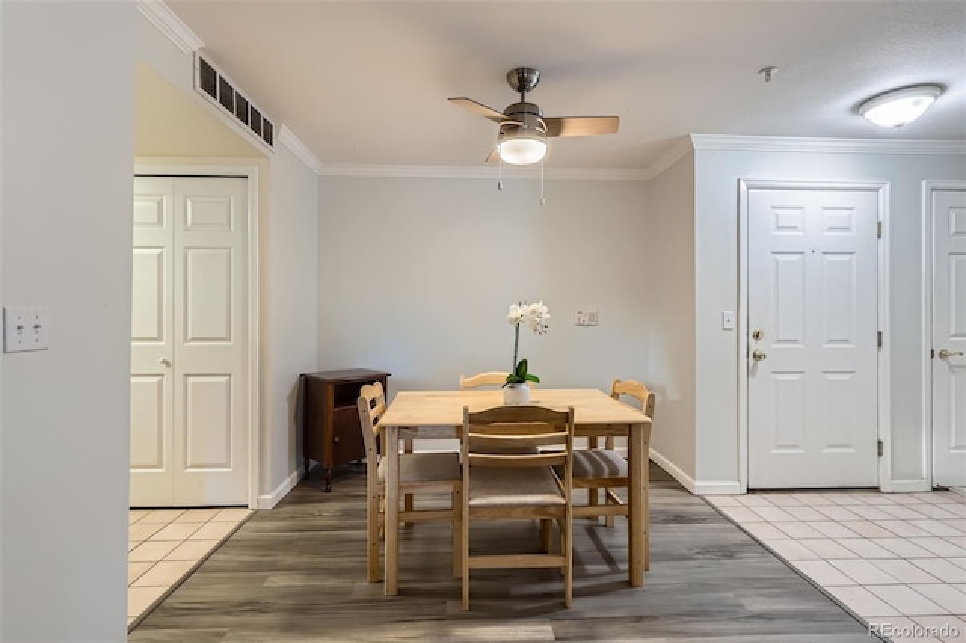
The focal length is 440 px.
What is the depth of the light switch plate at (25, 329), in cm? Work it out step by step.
Opposite edges: (25, 306), (25, 352)
True size ~ 11.3 cm
Size in pixels = 352 - 306 = 46 px
Distance = focal length * true size / size in pixels = 440 * 11.3 / 46 = 108.1 cm
